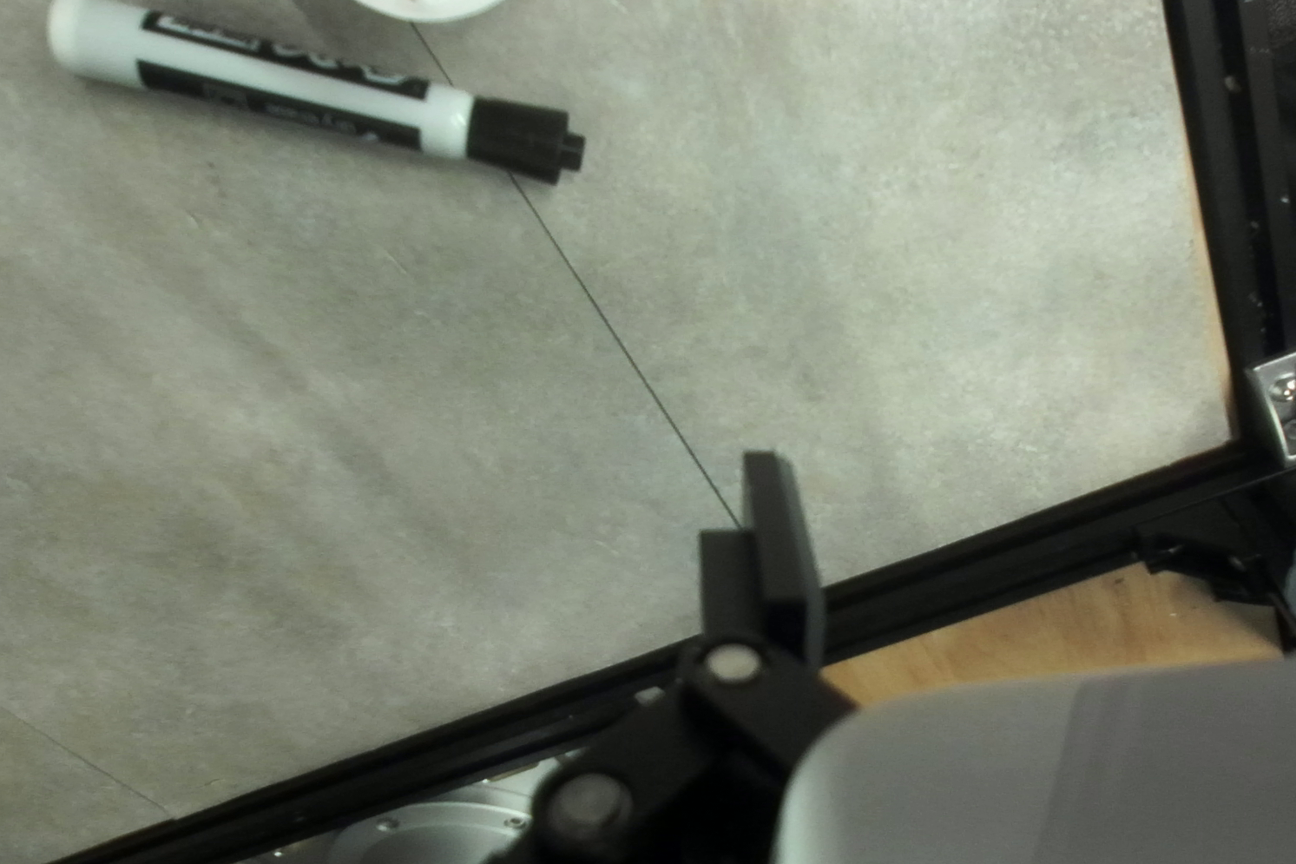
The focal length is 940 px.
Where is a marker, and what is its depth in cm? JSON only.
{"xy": [128, 45], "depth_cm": 19.9}
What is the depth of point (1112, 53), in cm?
22.8
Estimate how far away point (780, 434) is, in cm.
29.0
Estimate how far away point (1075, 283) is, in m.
0.265
